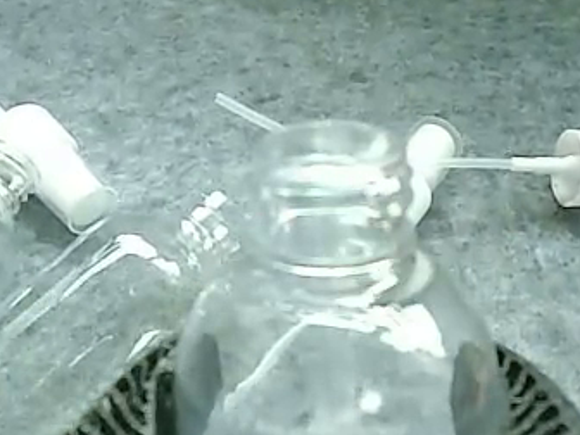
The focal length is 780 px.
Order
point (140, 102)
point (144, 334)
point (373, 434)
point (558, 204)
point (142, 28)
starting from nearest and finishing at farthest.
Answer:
point (373, 434), point (144, 334), point (558, 204), point (140, 102), point (142, 28)

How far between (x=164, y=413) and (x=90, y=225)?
0.442ft

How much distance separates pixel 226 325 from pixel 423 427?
0.030 meters

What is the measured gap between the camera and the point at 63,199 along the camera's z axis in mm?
230

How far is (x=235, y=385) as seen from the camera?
10.4cm

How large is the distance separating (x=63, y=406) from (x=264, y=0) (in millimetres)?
176

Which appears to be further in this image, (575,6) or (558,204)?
(575,6)

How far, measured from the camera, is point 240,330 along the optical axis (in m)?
0.106

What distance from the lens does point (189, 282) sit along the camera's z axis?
22.8 centimetres

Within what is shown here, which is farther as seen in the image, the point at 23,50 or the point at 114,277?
the point at 23,50

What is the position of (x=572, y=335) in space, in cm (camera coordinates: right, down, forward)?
(7.7, 3.2, 21.1)

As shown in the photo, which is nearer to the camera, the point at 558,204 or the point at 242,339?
the point at 242,339

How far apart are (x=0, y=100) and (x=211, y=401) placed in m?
0.205

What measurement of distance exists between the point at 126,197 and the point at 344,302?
15.9 cm

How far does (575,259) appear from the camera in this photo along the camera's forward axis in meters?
0.227

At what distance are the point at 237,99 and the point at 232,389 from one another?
0.597 ft

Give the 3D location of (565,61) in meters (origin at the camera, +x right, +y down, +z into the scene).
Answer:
(0.100, -0.057, 0.279)

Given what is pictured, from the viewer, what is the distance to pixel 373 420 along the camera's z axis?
0.329ft

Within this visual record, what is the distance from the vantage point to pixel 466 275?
0.225 meters

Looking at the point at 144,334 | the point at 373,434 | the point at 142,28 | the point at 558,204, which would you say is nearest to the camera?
the point at 373,434

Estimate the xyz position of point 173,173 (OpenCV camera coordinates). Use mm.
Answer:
(-38, -14, 254)

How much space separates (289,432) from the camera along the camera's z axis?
0.333ft

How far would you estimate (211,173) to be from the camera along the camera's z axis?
253 mm
